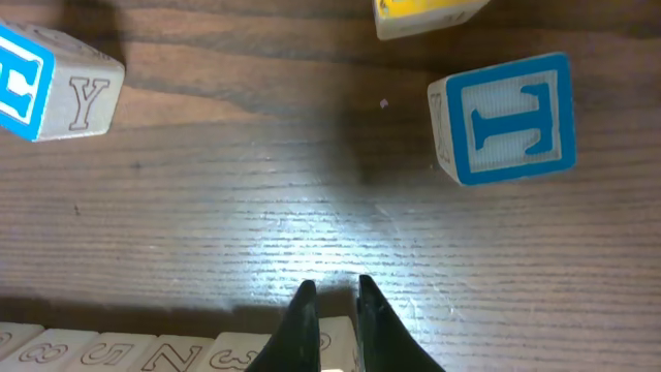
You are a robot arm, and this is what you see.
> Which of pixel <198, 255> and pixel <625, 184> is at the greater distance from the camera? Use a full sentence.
Comparing pixel <198, 255> with pixel <625, 184>, the object at greater depth is pixel <198, 255>.
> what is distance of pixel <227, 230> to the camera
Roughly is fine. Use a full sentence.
The z-distance from the camera to pixel <227, 230> is 14 cm.
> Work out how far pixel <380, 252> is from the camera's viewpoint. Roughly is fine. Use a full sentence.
The z-distance from the camera to pixel <380, 252> is 13 cm.
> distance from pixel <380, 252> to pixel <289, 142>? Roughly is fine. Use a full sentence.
From pixel <380, 252> to pixel <289, 142> it is 6 cm.
